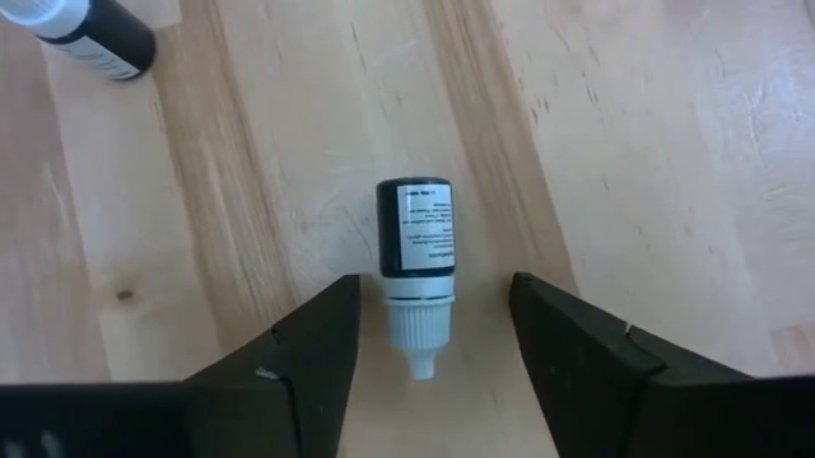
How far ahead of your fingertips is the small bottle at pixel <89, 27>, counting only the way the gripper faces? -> About 15 mm.
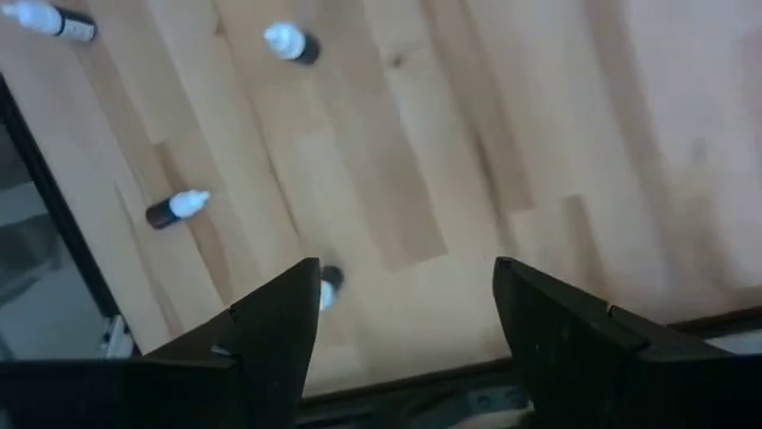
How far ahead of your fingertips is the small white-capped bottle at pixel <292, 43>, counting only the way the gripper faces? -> About 131 mm.
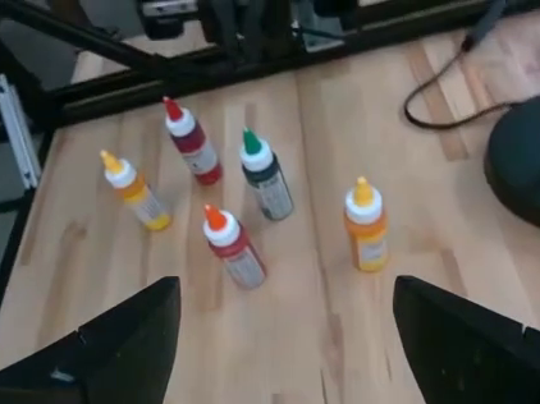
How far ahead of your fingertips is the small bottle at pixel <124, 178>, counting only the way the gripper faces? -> About 304 mm.
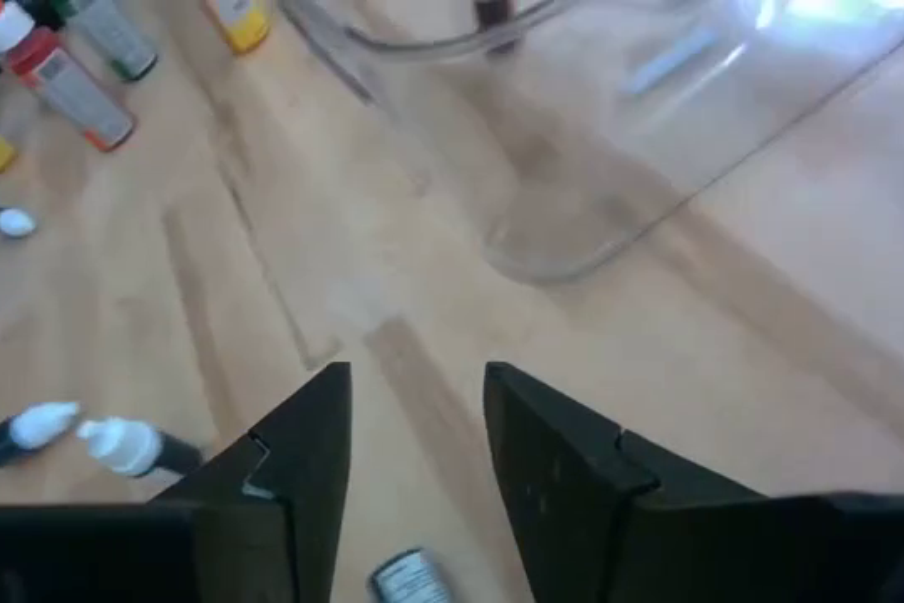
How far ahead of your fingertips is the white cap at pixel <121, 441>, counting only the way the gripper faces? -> About 59 mm.
